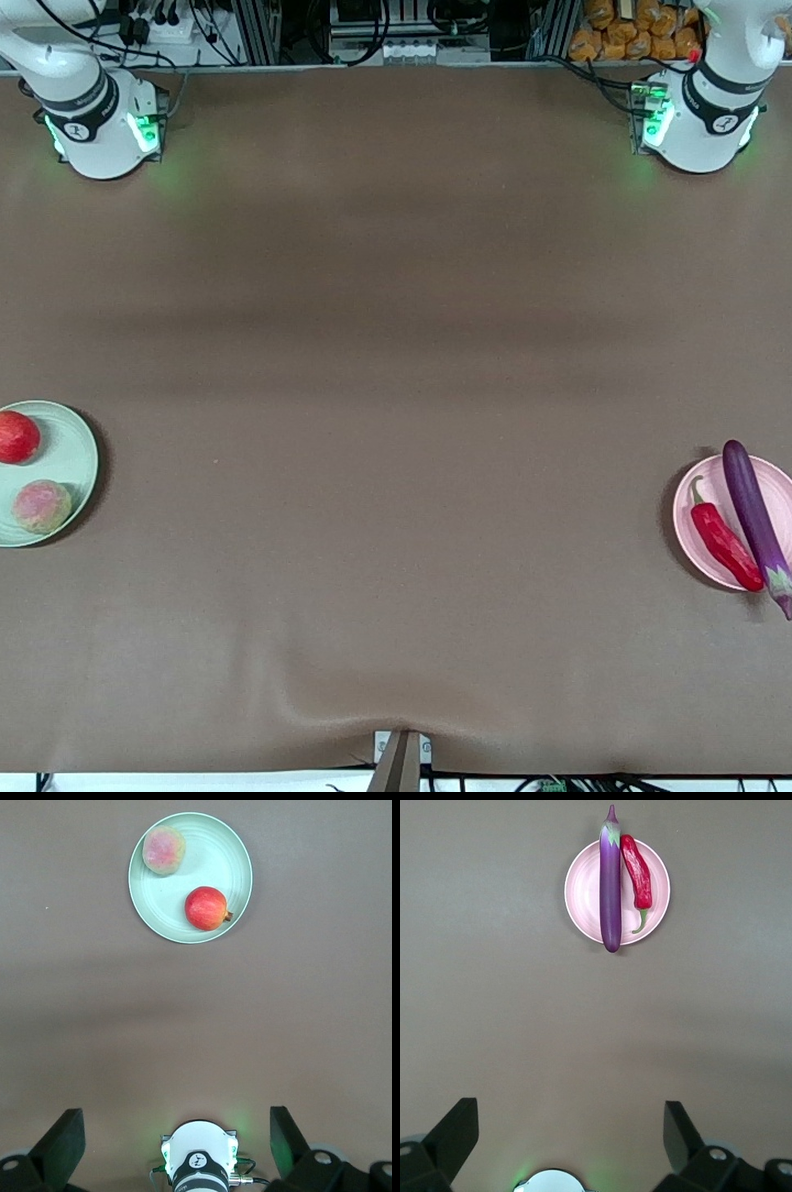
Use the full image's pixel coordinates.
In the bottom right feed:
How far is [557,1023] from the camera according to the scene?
66.4 cm

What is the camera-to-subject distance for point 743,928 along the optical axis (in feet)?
2.053

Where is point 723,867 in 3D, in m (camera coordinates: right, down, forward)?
(0.244, -0.247, 0.610)

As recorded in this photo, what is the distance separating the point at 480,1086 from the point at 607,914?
460mm

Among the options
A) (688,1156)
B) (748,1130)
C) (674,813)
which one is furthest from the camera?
(748,1130)

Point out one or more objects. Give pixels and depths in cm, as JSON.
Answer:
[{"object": "pink plate", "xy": [584, 890], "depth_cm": 61.9}]

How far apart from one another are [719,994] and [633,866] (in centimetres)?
30.4

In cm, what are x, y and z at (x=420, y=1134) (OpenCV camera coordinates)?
(-40.2, 31.8, 71.0)

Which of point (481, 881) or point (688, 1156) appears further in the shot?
point (481, 881)

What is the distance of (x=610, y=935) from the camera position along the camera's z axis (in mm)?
584

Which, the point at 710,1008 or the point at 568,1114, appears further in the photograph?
the point at 568,1114

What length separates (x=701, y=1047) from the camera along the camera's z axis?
0.664 m

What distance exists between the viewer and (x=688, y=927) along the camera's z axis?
62.9 centimetres

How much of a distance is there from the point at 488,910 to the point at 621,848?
28.5 centimetres

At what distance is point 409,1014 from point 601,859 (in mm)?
508

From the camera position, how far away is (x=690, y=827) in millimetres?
602

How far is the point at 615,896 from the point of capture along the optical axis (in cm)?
56.4

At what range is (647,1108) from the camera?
27.09 inches
